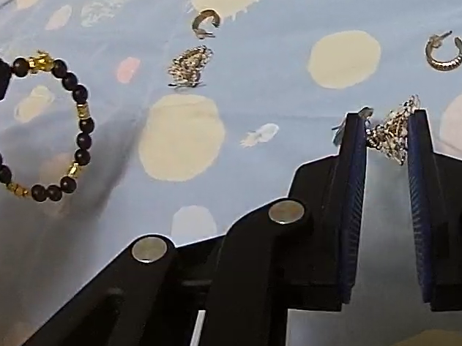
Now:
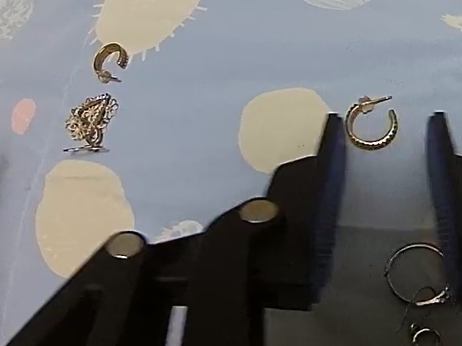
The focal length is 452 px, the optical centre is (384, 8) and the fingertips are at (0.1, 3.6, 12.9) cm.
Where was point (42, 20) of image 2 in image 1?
[140, 0]
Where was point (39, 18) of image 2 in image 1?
out of view
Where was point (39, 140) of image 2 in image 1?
[142, 85]
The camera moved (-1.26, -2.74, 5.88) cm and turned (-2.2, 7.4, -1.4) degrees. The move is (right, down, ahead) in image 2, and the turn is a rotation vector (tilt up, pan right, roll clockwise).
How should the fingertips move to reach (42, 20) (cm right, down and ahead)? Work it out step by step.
In image 1: (140, 0)
Lens distortion: too large to triangulate
Depth by eye ≈ 19.7 cm
Right of the camera ≈ -18.9 cm
Down from the camera ≈ 0.7 cm
Offset = (right, down, depth) − fingertips = (-18.9, 0.7, 19.7) − (0.1, 3.6, 12.9) = (-19.0, -2.9, 6.8) cm
Between the fingers? no
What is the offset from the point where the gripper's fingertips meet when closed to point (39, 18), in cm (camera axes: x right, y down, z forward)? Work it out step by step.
In image 1: out of view, so can't triangulate
Depth by eye ≈ 19.8 cm
Right of the camera ≈ -19.3 cm
Down from the camera ≈ 0.6 cm
Offset = (right, down, depth) − fingertips = (-19.3, 0.6, 19.8) − (0.1, 3.6, 12.9) = (-19.4, -3.0, 6.9) cm
Between the fingers? no
